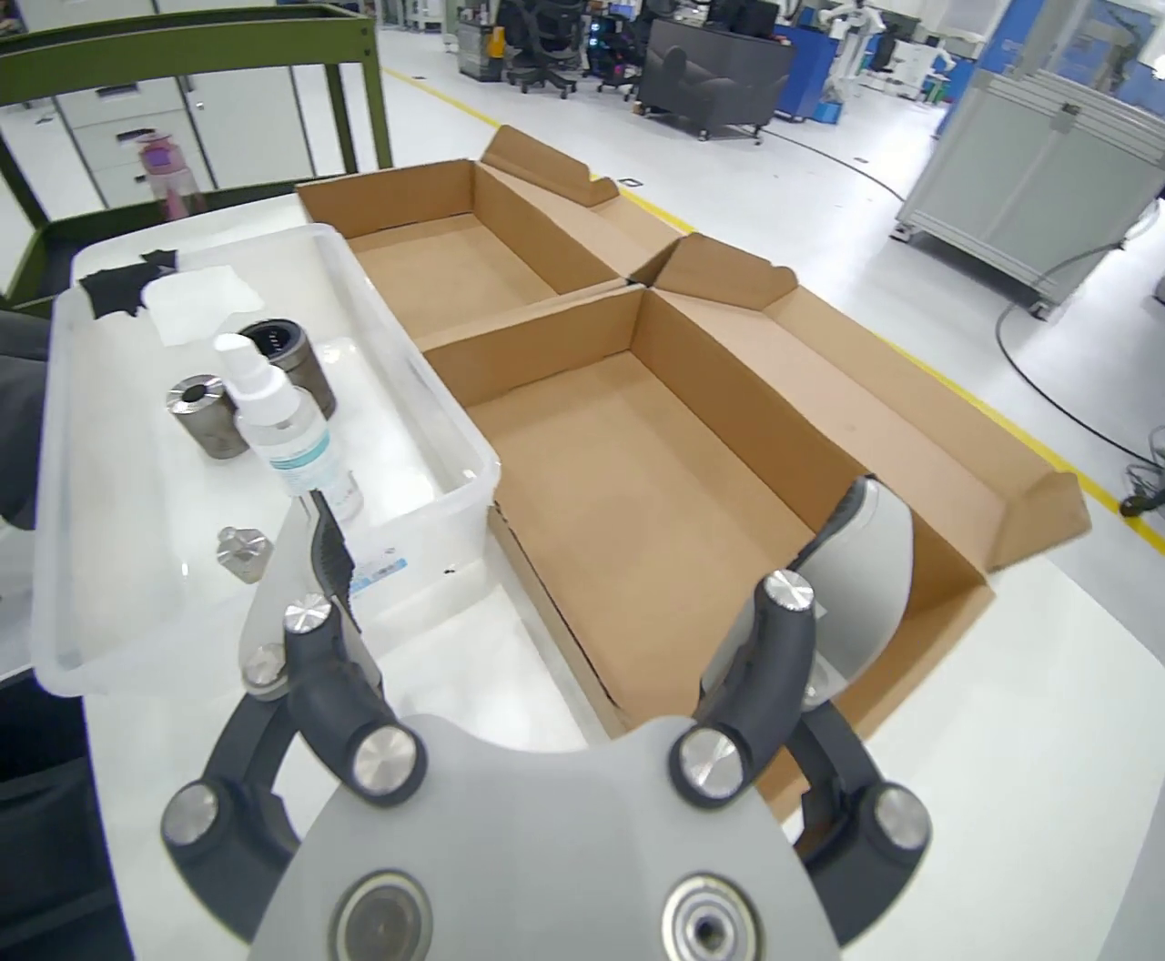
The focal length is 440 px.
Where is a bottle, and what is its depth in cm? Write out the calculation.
Location: (280, 421)
Opposite edges: (256, 451), (315, 401)
Size in the image = sqrt((315 - 256)^2 + (451 - 401)^2) = 77 px
Physical size: about 4.1 cm
Depth = focal length * physical size / size in the image = 440 * 4.1 / 77 = 23.4 cm
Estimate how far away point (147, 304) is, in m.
0.311
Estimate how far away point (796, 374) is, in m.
0.367
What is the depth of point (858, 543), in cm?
8.2
